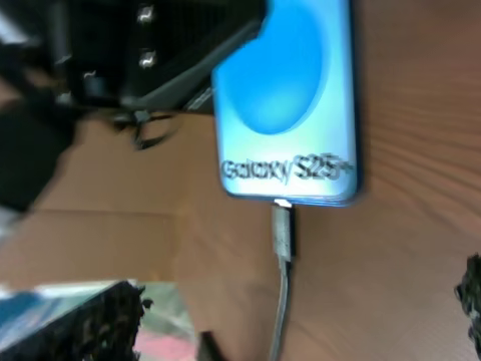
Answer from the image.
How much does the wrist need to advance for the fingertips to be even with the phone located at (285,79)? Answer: Roughly 2.1 in.
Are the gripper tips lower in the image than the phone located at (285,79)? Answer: Yes.
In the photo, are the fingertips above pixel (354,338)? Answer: Yes.
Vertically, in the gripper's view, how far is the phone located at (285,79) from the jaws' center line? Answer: Up by 2.1 in.
